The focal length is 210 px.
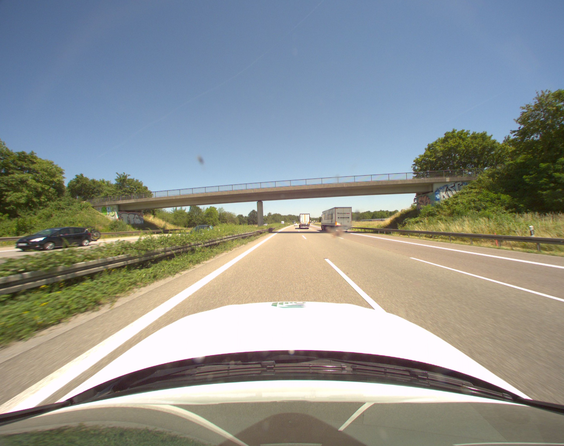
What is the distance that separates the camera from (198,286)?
5180mm

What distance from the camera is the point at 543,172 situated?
20.4m

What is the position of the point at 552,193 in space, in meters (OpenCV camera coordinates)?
(23.80, -2.52, 18.84)

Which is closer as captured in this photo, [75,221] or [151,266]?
[151,266]

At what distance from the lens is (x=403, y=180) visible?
29651mm

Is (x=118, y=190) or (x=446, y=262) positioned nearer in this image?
(x=446, y=262)

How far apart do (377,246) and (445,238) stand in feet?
35.2

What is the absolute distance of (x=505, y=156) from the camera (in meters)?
33.6

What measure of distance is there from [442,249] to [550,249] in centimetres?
597

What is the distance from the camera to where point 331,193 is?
3348 centimetres

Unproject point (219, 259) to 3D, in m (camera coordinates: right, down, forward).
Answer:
(-2.85, 1.60, 9.03)

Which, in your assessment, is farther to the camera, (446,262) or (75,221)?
(75,221)

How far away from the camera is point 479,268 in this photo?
22.8 ft

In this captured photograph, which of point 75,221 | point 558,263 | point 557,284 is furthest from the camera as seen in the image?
point 75,221

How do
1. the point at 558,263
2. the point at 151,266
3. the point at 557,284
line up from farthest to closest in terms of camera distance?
the point at 558,263
the point at 151,266
the point at 557,284

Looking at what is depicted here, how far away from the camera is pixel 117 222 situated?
34970mm

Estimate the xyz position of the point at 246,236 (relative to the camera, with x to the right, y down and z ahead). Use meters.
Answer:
(-3.78, 1.40, 20.27)

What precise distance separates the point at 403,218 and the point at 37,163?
59.3 m

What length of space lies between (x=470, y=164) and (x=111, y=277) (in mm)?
49059

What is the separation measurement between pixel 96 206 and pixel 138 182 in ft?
44.0

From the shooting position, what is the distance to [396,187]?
3184 centimetres

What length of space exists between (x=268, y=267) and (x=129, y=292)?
153 inches

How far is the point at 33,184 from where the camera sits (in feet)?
107
